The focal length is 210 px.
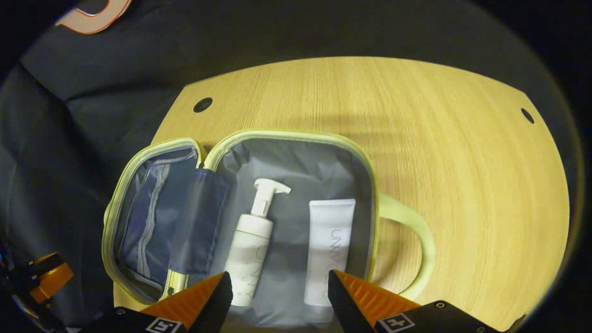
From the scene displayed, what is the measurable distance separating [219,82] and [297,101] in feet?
0.844

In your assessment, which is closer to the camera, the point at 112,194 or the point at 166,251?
the point at 166,251

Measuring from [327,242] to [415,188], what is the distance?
16.3 centimetres

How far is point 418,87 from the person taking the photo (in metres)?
0.348

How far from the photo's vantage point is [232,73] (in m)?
0.491

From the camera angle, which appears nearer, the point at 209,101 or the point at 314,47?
the point at 314,47

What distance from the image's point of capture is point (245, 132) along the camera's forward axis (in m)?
0.274

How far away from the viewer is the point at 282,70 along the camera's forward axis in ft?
1.479

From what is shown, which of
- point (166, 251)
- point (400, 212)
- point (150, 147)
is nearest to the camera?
point (400, 212)

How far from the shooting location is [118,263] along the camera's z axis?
220mm

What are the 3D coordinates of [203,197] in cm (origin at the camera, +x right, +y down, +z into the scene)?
(-11.6, 4.2, 23.6)

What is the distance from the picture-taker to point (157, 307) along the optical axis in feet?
0.217

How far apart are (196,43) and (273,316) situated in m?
0.582

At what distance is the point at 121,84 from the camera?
388 millimetres

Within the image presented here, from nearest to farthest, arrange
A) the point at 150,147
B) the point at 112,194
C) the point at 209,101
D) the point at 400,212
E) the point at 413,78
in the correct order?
the point at 400,212
the point at 150,147
the point at 413,78
the point at 209,101
the point at 112,194

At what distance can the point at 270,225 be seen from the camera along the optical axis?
0.786ft

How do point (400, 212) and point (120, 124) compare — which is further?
point (120, 124)

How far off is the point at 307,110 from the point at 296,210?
0.701 feet

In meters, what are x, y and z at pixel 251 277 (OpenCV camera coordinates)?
(-0.049, 0.144, 0.199)

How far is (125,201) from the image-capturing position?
0.278 m

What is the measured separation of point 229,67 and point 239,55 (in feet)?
0.198

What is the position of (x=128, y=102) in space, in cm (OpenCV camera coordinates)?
(-50.9, -25.4, 45.2)

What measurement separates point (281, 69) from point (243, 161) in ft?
1.014
